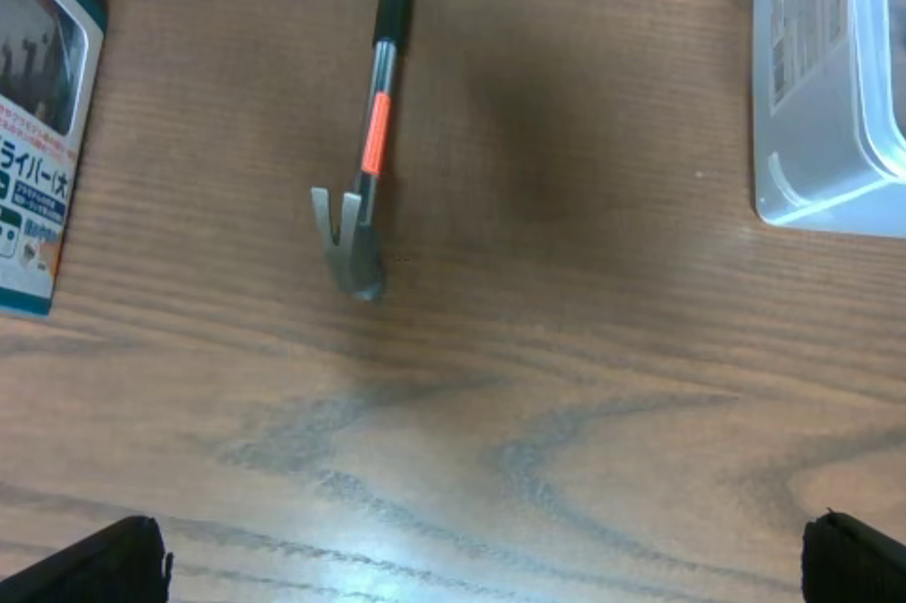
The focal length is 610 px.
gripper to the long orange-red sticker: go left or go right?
left
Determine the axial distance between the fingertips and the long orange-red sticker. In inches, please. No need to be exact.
around 7 inches
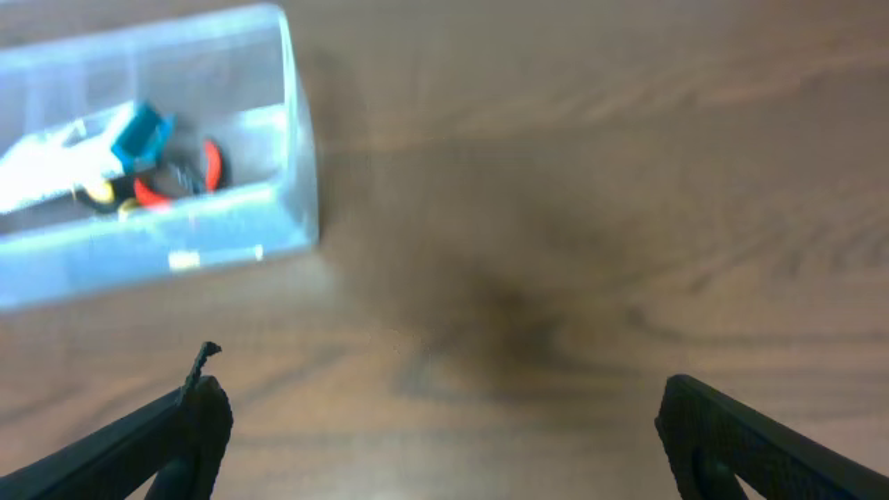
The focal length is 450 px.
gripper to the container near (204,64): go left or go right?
left
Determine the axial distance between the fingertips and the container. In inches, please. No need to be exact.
around 14 inches
